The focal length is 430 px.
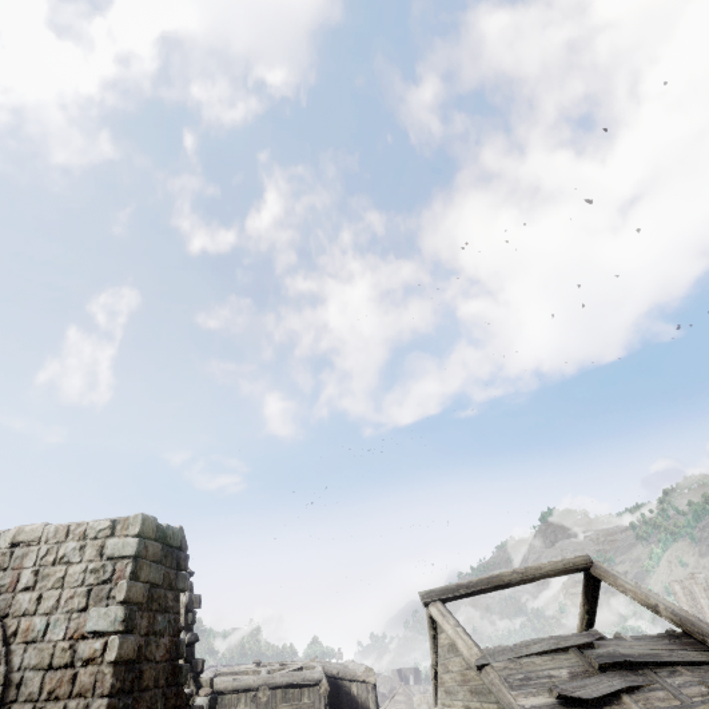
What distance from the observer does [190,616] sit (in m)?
11.9

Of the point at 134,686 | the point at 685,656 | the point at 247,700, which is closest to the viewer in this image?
the point at 134,686

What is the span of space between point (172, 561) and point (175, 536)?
1.71ft

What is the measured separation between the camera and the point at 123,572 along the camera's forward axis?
7356 millimetres

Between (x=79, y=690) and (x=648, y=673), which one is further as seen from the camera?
(x=648, y=673)

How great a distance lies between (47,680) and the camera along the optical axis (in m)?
6.50

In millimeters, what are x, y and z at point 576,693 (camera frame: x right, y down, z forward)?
(3854, 6065, 7425)

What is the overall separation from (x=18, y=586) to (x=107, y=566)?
181 cm

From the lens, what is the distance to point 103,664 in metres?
6.55

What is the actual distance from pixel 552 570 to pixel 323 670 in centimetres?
1141

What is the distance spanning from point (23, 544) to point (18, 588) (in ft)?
2.71

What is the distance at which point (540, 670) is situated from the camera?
842cm

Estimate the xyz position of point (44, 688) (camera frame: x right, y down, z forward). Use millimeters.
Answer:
(-5160, 5627, 6440)

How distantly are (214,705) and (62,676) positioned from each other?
5.98m

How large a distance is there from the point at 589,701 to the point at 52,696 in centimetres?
906

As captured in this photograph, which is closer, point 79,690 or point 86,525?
point 79,690

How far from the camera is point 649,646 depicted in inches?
350

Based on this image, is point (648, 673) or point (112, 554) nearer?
point (112, 554)

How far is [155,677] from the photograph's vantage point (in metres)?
7.48

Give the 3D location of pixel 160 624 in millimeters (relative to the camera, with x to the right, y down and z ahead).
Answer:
(-3873, 5464, 7932)

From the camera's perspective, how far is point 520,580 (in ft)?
40.1

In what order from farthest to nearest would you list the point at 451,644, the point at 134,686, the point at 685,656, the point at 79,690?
the point at 451,644
the point at 685,656
the point at 134,686
the point at 79,690

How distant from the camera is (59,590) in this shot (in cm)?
730
